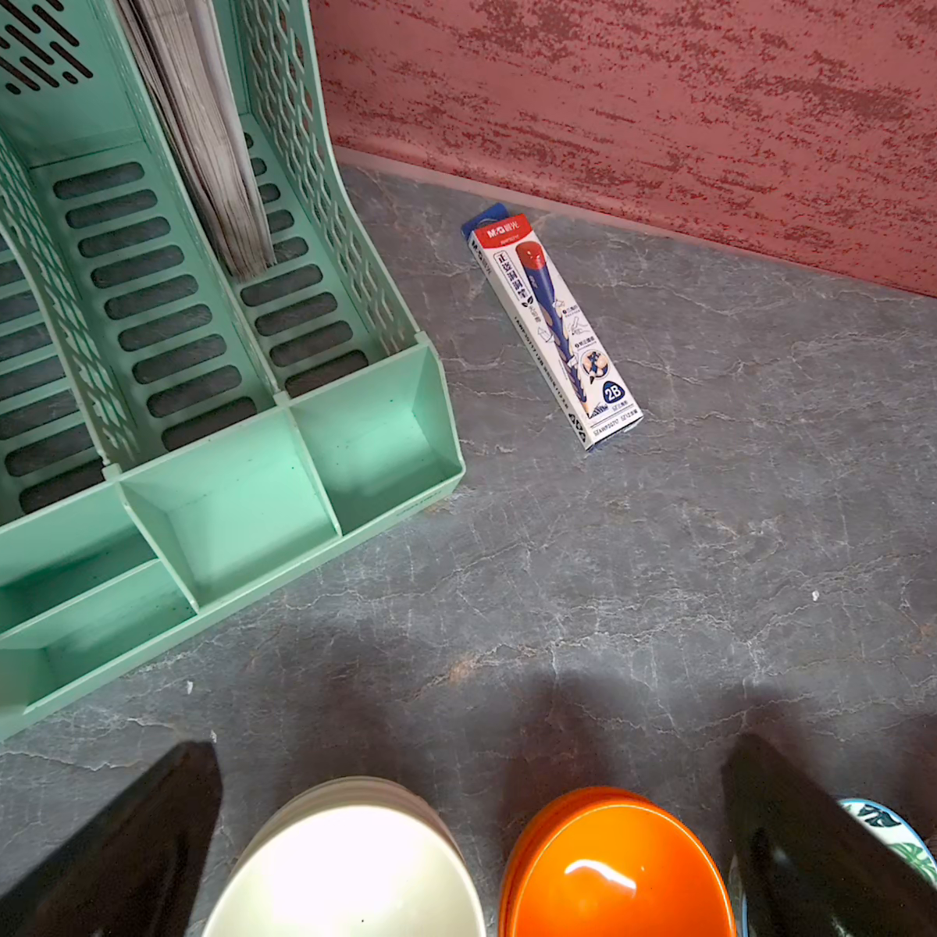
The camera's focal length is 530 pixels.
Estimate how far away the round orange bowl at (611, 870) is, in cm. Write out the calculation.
Physical size ≈ 10.0 cm
Opposite edges: (510, 862), (712, 862)
Size in pixels = 712 − 510 = 202 px
Distance from the camera = focal length × physical size / size in pixels = 530 × 10.0 / 202 = 26.2 cm
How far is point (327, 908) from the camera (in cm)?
24.9
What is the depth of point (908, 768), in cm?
37.0
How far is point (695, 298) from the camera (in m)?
0.45
